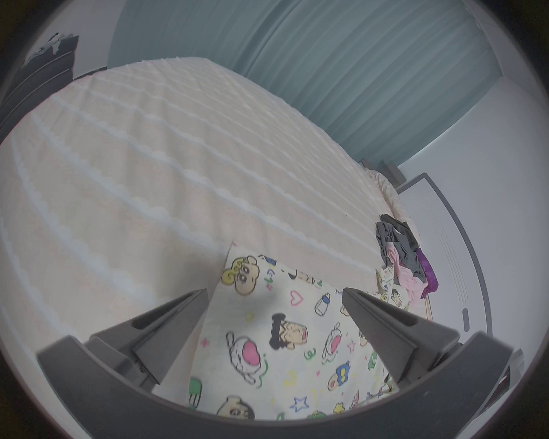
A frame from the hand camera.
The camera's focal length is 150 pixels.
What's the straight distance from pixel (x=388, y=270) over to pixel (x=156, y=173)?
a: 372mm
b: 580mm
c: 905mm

b

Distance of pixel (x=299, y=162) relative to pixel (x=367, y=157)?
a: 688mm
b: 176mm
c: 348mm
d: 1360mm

d

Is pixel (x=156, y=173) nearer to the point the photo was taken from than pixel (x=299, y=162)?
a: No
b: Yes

b

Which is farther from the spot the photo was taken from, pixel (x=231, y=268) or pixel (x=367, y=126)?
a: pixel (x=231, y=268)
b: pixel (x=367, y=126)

b

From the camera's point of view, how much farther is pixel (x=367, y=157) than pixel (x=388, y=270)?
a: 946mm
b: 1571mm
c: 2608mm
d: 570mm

a

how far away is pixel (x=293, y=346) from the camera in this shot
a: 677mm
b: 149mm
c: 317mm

b

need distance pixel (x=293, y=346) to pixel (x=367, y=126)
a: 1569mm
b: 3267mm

a

